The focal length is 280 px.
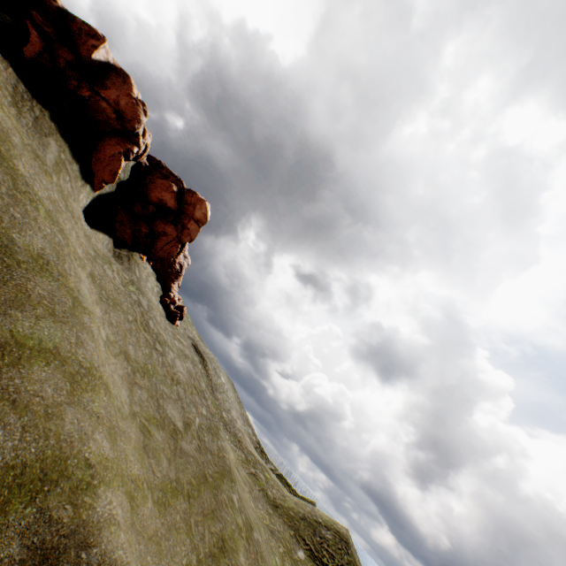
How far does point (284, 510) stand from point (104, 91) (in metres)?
41.4

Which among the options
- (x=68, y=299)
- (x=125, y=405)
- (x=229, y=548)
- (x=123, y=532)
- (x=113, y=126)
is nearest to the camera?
(x=123, y=532)

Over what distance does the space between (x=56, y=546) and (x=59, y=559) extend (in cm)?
27

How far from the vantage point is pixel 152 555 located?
9664 mm

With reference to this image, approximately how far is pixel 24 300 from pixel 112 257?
1139cm

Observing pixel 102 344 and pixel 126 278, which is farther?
pixel 126 278

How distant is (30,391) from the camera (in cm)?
732

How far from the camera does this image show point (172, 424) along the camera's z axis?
16.6m

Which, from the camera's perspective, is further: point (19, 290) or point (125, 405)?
point (125, 405)

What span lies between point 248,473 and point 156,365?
76.3 feet

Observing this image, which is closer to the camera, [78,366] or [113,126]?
[78,366]

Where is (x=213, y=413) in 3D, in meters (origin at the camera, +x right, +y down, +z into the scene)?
(-5.64, 10.60, 23.00)

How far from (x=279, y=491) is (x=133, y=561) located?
32.8m

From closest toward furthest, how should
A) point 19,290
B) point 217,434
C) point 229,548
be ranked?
point 19,290
point 229,548
point 217,434

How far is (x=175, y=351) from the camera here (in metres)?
22.5

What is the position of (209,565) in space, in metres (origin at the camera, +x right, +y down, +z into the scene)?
(-3.40, 13.00, 13.02)

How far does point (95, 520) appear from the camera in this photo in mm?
7234

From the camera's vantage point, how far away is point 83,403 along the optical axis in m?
9.02

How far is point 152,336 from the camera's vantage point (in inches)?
767

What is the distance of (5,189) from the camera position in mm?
9422

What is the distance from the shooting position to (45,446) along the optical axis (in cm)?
712

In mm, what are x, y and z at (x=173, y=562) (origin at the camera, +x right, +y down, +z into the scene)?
(-4254, 10868, 11023)

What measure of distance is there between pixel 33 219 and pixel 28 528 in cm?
932
